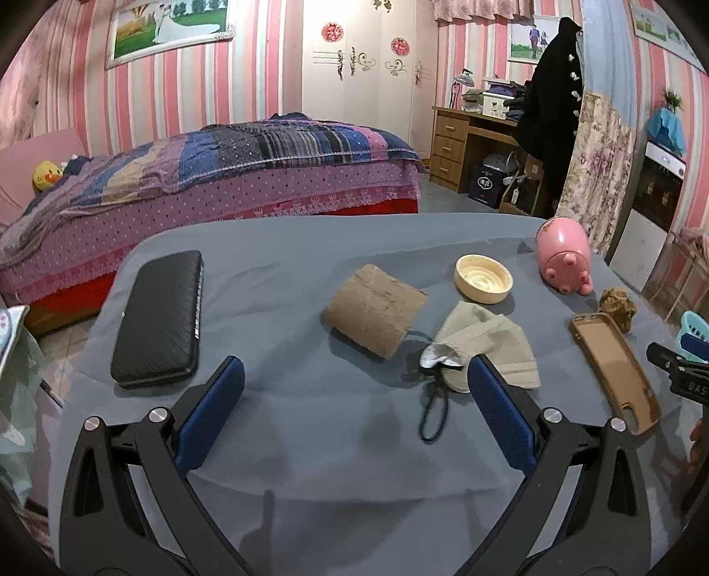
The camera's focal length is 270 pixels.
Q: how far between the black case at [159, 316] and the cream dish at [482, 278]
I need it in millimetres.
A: 302mm
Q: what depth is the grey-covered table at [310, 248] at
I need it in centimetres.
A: 29.0cm
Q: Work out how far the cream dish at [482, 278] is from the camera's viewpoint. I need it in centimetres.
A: 25.8cm
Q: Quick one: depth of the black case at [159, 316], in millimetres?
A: 183mm
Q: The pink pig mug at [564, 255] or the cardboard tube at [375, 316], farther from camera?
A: the pink pig mug
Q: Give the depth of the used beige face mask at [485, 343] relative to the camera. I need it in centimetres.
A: 17.5cm
